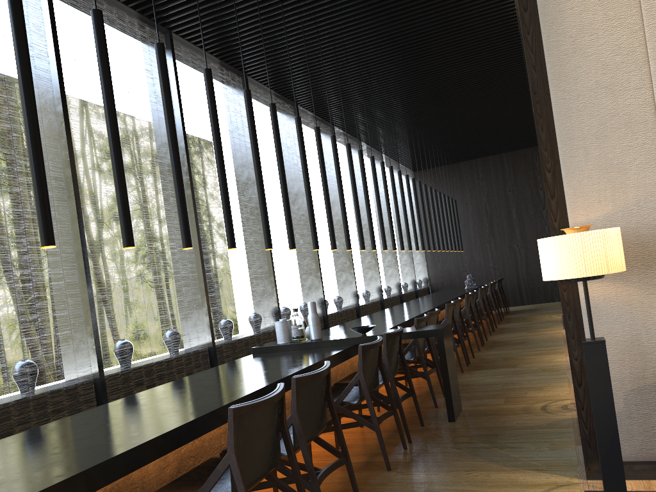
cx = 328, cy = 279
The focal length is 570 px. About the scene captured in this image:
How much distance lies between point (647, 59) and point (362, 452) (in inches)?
118

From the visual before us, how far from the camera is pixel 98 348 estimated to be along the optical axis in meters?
4.22

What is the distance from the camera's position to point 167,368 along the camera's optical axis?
5.00m

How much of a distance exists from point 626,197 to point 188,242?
2457 millimetres

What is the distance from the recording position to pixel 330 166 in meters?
9.83

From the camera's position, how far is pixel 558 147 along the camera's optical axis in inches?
121

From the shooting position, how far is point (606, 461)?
2.73 meters

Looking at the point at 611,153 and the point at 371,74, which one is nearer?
the point at 611,153

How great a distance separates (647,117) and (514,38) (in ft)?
15.4

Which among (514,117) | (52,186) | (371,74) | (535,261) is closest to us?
(52,186)

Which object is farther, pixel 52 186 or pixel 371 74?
pixel 371 74

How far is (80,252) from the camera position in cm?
420

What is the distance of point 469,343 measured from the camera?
7537 millimetres

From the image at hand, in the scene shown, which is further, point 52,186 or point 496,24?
point 496,24

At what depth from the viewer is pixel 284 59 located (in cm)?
673

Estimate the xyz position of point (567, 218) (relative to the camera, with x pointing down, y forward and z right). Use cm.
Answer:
(-33, 307, 130)

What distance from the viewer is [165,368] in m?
4.98

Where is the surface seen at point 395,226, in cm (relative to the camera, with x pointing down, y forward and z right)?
(-132, 1405, 167)

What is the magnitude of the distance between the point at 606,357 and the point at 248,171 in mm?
5030

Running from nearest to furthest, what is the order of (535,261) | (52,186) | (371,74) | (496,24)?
(52,186) < (496,24) < (371,74) < (535,261)

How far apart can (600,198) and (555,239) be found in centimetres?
55

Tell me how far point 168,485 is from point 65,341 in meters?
2.01

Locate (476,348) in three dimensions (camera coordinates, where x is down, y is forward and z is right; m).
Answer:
(1.01, 8.31, 2.18)
